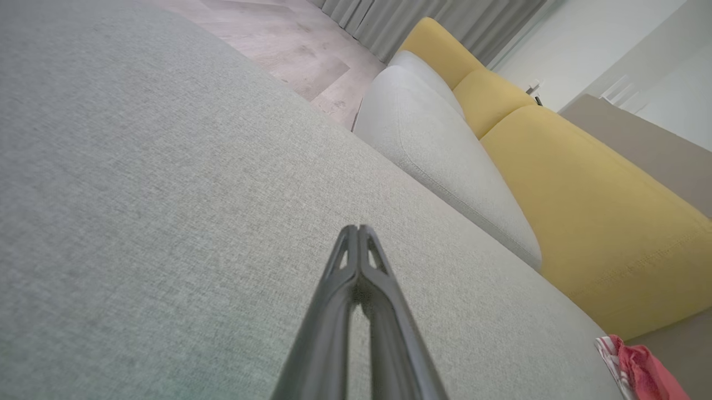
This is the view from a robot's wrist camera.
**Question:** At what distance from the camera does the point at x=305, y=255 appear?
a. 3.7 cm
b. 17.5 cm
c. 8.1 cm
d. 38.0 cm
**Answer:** b

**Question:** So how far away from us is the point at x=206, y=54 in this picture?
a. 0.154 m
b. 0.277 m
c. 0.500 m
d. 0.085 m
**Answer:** b

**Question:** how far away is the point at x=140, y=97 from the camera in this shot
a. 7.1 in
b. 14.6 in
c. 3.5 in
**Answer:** a

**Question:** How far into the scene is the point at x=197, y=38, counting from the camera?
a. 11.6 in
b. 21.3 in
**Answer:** a

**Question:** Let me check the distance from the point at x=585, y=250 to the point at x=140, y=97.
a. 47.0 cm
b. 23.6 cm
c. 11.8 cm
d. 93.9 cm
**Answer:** d

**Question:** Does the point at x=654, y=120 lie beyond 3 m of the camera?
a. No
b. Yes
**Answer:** a

